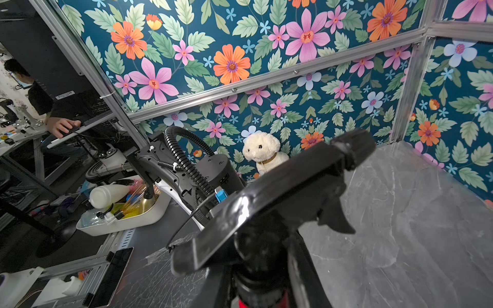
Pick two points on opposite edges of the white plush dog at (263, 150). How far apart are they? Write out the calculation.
Real size: about 14.1 cm
Edge pixels: (247, 160), (279, 141)
Size in pixels = sqrt((279 - 247)^2 + (160 - 141)^2) = 37 px
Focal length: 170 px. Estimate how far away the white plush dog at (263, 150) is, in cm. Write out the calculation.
Distance from the camera = focal length * real size / size in pixels = 170 * 14.1 / 37 = 64.8 cm
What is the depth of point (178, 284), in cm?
53.0
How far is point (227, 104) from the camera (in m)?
0.627
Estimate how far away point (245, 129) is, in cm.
69.1
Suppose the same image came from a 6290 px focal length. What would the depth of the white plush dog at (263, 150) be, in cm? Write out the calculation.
Distance from the camera = focal length * real size / size in pixels = 6290 * 14.1 / 37 = 2397.0 cm
